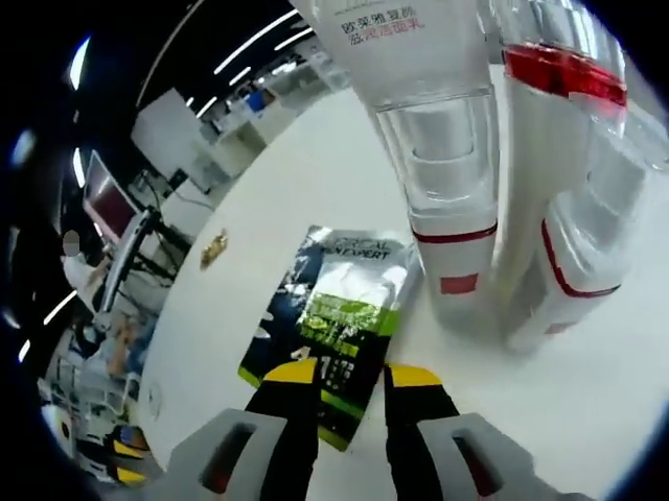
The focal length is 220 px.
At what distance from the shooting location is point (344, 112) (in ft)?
1.479

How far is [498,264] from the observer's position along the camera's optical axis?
0.125 m

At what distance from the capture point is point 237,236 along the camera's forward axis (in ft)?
0.990

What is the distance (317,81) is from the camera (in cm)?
125.8

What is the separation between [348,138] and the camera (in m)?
0.334

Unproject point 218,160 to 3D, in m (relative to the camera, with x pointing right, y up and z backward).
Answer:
(-1.929, 1.502, -2.636)

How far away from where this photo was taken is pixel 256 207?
329mm

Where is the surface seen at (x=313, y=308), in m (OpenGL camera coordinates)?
(-0.026, -0.036, -0.161)

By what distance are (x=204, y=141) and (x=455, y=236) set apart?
439.6 cm

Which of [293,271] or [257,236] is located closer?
[293,271]

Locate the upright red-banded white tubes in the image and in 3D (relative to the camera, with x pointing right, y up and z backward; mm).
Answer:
(450,209), at (30, 15, -59)

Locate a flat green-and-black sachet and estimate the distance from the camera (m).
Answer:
(340, 324), 0.144 m

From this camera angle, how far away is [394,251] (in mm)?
160

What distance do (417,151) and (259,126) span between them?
2.866m

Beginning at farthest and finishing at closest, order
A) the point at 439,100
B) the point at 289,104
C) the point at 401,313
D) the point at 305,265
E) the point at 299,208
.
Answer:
the point at 289,104 > the point at 299,208 > the point at 305,265 > the point at 401,313 > the point at 439,100

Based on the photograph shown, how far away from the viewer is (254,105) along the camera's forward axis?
2022mm

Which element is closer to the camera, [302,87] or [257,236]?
[257,236]

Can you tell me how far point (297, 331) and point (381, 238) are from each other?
9.6 cm

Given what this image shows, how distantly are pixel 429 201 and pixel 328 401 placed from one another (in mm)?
126
